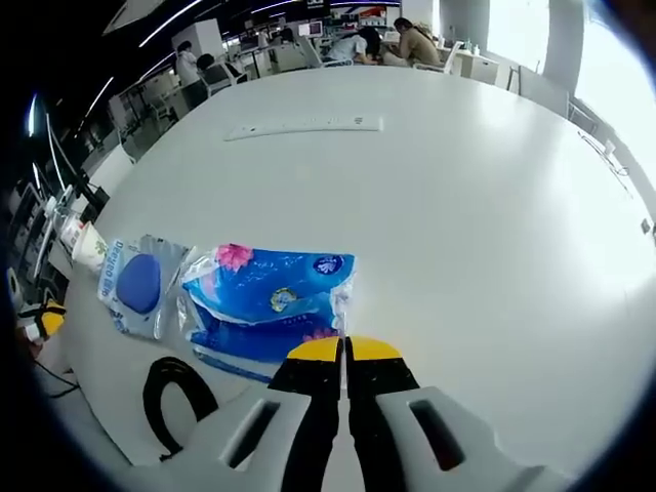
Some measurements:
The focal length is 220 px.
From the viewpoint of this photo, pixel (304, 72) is 25 inches away.
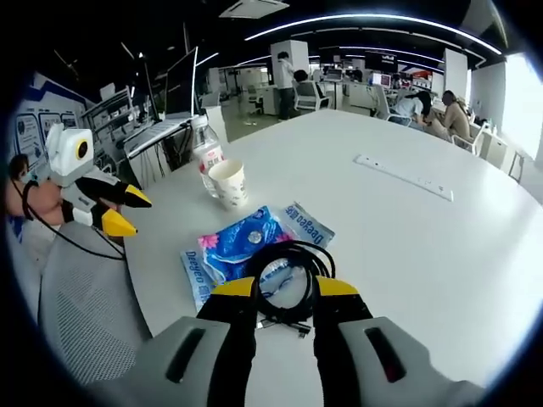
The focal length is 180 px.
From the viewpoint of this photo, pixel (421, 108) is 60 inches away.
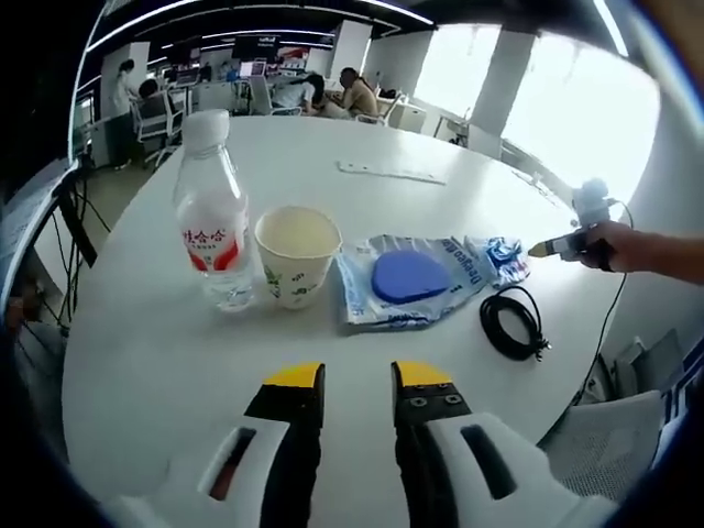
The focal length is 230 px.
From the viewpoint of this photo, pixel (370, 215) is 15 inches away.
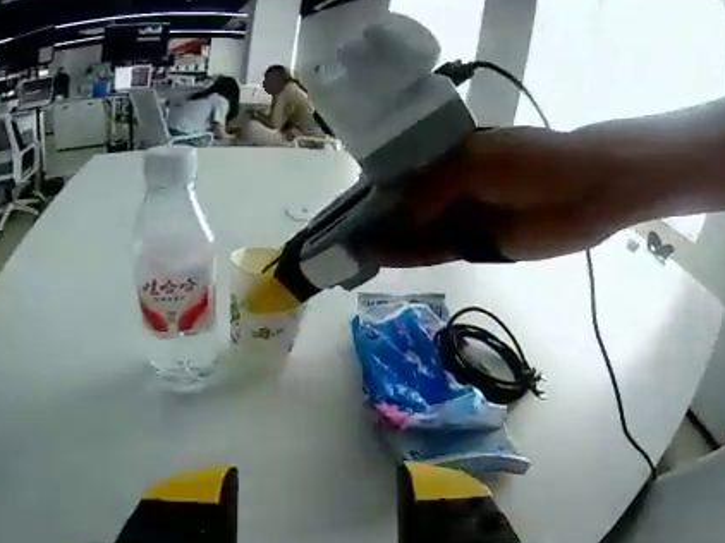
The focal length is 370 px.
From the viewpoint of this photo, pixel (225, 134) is 94 inches away.
